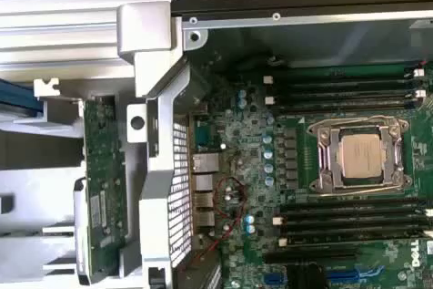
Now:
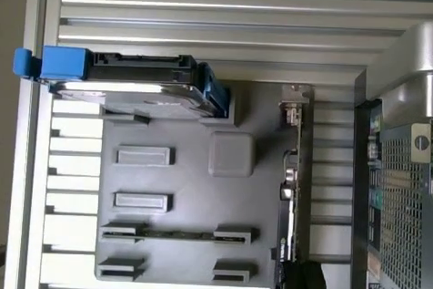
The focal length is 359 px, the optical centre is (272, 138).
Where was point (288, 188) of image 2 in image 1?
[83, 179]
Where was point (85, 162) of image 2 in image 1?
out of view
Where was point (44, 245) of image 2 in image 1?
out of view
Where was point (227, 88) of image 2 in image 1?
hidden
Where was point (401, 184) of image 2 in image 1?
hidden
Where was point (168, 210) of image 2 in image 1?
[6, 211]
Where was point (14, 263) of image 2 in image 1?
out of view
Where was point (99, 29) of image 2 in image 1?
out of view
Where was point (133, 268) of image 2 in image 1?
out of view
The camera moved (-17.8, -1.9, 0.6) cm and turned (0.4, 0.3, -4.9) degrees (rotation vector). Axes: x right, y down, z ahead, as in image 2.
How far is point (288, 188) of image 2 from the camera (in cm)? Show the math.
In image 1: (83, 179)
Lens distortion: small
With the camera's turn undone = (83, 179) rotated by (-0.4, -0.3, 4.9) degrees = (78, 165)
Parallax in x = 78 - 288 = -210 px
Pixels from centre = 78 - 272 = -194 px
Depth = (focal length * move right - pixels from centre * move ahead) / parallax = (359 * (-17.8) - (-194) * 0.6) / (-210) = (-6390.2 - (-116.4)) / (-210) = -6273.8 / (-210) = 29.9 cm
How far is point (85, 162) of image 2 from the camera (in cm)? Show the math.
In image 1: out of view, so can't triangulate
Depth by eye ≈ 37.6 cm
